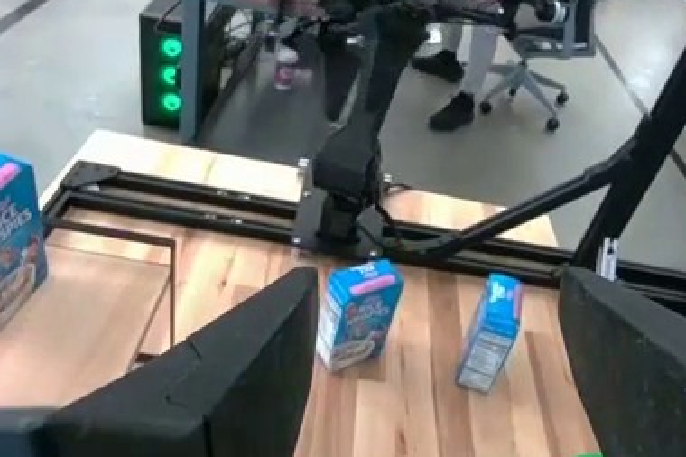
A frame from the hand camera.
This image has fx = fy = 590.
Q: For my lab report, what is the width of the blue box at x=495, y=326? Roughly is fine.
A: Just about 5 cm.
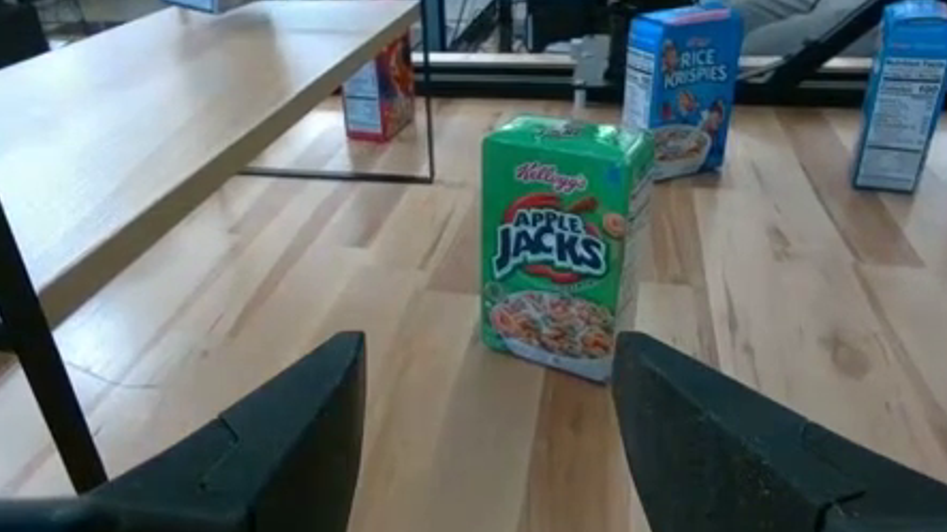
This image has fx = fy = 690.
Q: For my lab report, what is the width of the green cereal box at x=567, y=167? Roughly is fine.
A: Just about 7 cm.
